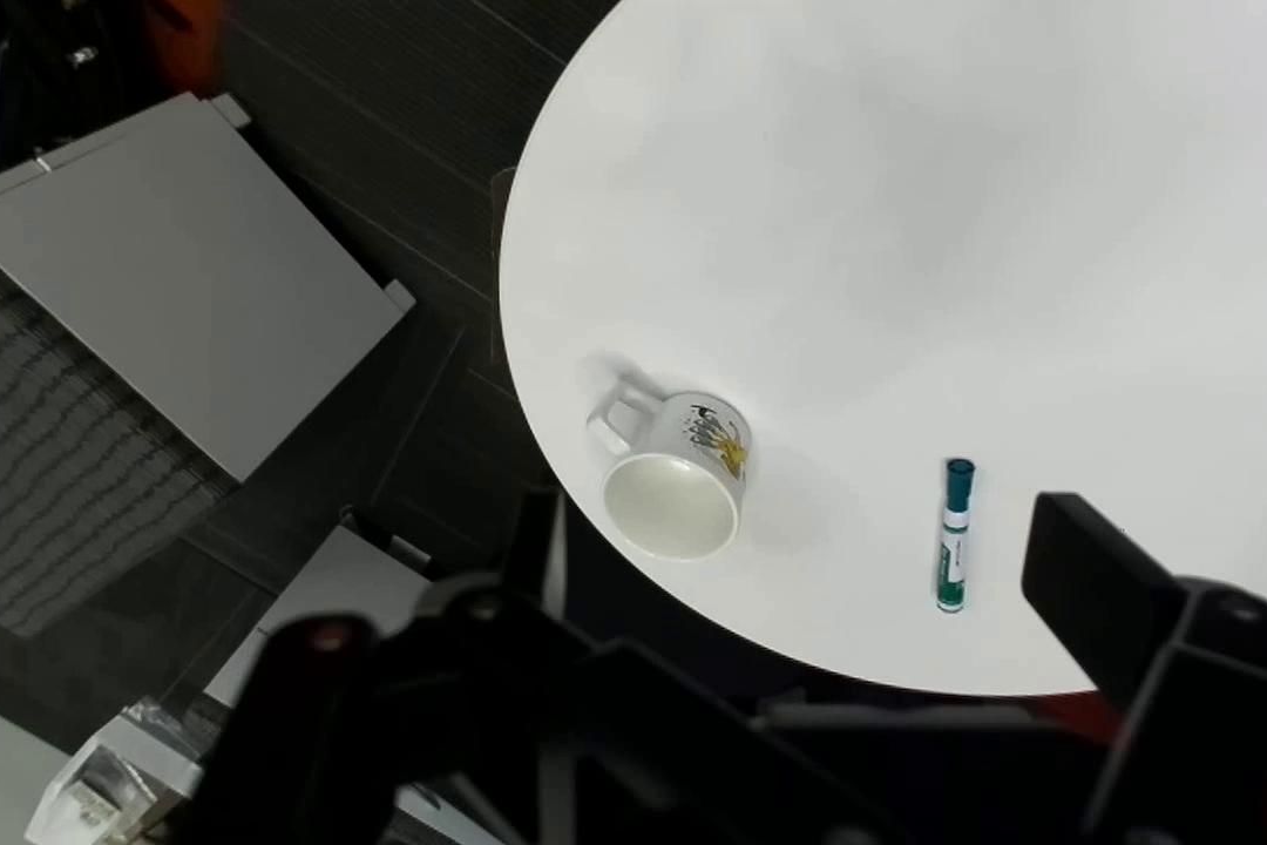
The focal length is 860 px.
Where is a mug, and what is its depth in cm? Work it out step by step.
Position in the image: (673, 438)
Edges: (653, 554), (674, 395)
Apparent size = √((674 - 653)² + (554 - 395)²) = 160 px
Real size ≈ 11.1 cm
Distance = focal length × real size / apparent size = 860 × 11.1 / 160 = 59.7 cm
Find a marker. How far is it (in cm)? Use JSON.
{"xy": [960, 467], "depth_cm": 57.6}
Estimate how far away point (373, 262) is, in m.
1.499
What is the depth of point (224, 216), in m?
1.271
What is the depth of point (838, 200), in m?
0.502
